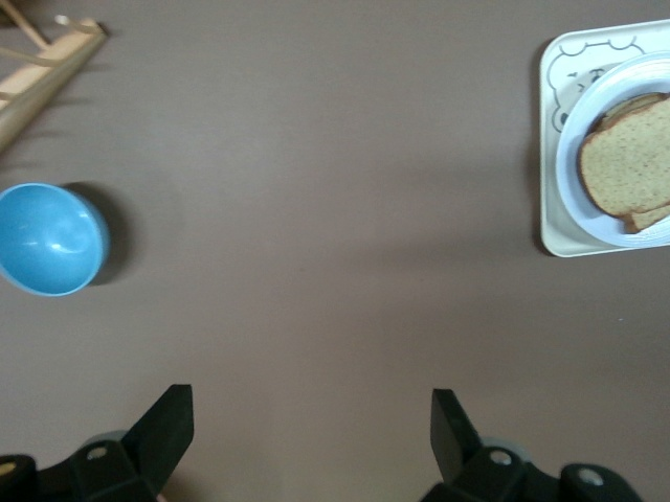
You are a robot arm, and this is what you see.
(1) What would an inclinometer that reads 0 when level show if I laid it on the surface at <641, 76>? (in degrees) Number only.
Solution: 3
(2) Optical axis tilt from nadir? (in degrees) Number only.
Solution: 12
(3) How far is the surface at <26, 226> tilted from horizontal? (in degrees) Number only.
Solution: 42
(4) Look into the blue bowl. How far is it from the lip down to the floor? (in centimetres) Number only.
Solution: 4
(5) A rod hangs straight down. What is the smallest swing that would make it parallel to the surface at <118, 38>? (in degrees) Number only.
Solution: 90
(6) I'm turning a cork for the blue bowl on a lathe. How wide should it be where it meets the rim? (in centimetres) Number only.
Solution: 13
